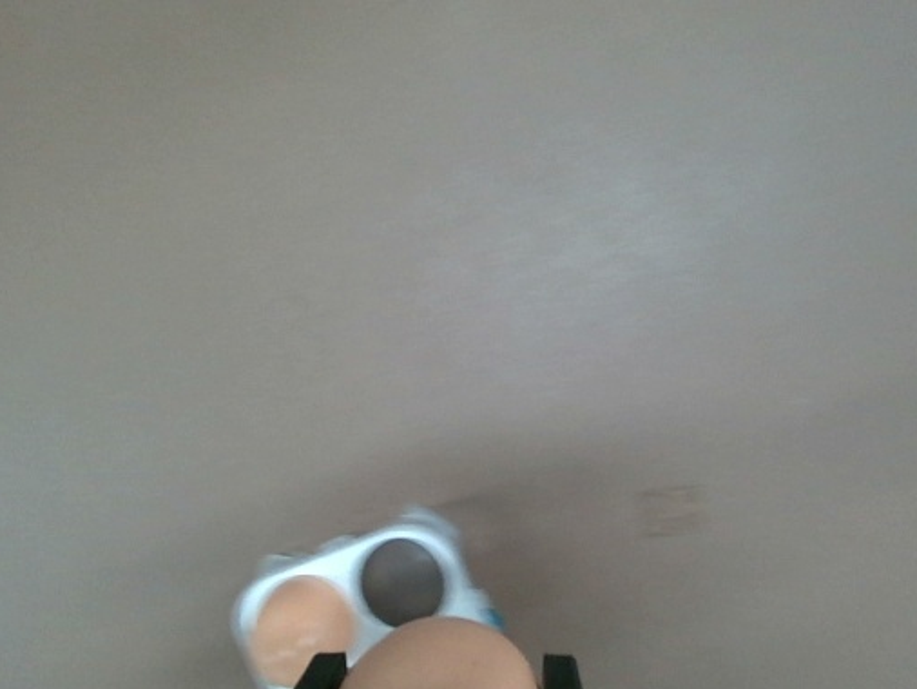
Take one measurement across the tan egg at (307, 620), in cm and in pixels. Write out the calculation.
Actual span ≈ 4.3 cm
Edges: (252, 659), (343, 596)
Apparent span = sqrt((343 - 252)^2 + (659 - 596)^2) = 111 px
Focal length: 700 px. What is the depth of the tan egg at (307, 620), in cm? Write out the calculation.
Distance from the camera = focal length * actual span / apparent span = 700 * 4.3 / 111 = 27.1 cm
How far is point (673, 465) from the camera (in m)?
0.328
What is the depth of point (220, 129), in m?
0.319
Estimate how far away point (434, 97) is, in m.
0.315
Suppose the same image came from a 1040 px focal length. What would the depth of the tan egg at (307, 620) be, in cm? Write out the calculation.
Distance from the camera = focal length * actual span / apparent span = 1040 * 4.3 / 111 = 40.3 cm
